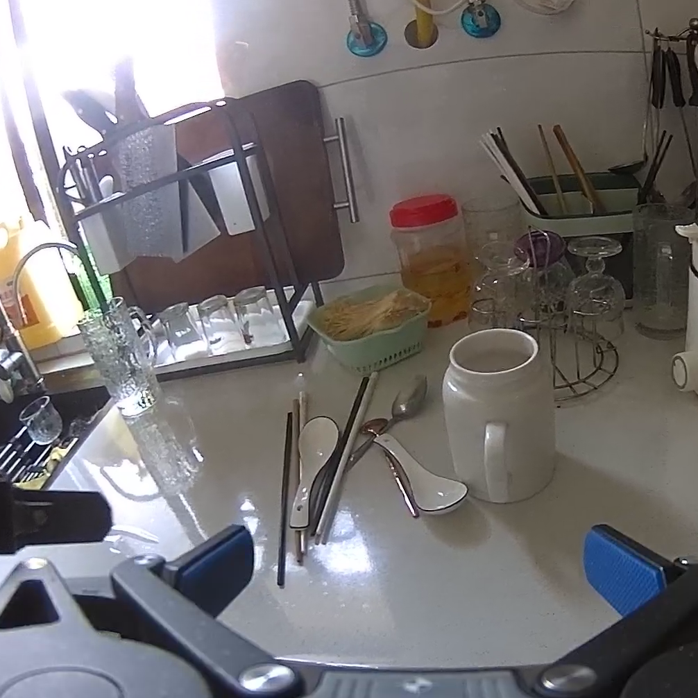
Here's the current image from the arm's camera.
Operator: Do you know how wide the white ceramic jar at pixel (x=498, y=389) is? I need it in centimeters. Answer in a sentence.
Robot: The estimated width of the white ceramic jar at pixel (x=498, y=389) is 8.5 cm.
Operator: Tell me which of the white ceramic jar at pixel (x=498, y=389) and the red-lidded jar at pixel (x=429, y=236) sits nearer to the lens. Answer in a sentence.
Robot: Comparing the white ceramic jar at pixel (x=498, y=389) with the red-lidded jar at pixel (x=429, y=236), the nearer to the camera is the white ceramic jar.
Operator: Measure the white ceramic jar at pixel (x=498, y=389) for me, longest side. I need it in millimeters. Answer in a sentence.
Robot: From one end to the other, the white ceramic jar at pixel (x=498, y=389) is roughly 142 mm.
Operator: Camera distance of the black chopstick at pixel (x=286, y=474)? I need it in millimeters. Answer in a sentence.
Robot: The range from the camera to the black chopstick at pixel (x=286, y=474) is 504 mm.
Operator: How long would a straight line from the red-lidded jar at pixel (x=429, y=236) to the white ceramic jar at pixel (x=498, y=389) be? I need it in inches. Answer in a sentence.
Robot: The estimated distance from the white ceramic jar at pixel (x=498, y=389) to the red-lidded jar at pixel (x=429, y=236) is 14.3 in.
